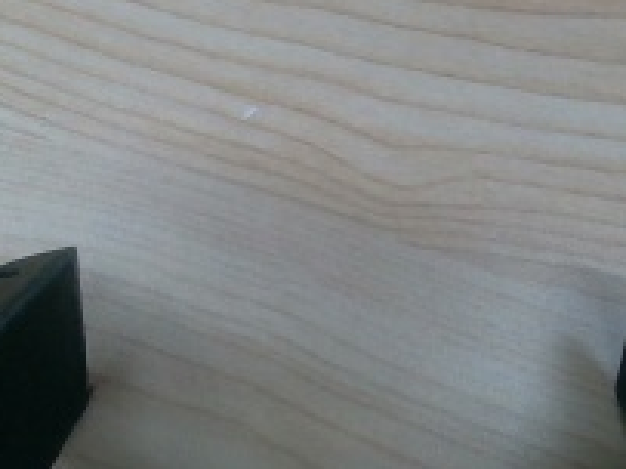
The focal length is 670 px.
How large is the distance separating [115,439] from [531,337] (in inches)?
2.57

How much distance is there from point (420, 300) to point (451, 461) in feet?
0.083

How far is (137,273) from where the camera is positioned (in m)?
0.109

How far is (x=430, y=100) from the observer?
129 millimetres

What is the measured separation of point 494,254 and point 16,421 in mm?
77

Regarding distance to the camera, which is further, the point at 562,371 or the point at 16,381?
the point at 562,371

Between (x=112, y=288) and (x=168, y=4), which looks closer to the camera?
(x=112, y=288)

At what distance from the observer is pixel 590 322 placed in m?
0.107

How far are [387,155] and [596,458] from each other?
0.060 meters

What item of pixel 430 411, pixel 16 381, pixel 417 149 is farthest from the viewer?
pixel 417 149

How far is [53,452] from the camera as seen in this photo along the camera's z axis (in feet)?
0.275

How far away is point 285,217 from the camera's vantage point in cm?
11.5

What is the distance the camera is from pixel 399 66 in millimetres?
133

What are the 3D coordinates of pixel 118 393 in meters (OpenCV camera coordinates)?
(-0.029, 0.024, 0.099)

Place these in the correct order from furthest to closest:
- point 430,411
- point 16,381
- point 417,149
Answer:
point 417,149, point 430,411, point 16,381

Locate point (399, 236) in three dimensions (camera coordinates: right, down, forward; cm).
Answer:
(1.5, 0.0, 11.4)

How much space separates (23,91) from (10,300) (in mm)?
69

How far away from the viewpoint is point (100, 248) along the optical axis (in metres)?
0.111

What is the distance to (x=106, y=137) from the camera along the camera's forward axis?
0.123 m

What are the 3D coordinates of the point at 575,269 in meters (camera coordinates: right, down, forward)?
(0.043, 0.006, 0.112)

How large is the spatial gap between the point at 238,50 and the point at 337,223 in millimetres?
44

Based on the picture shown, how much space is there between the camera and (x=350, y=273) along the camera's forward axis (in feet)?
0.362
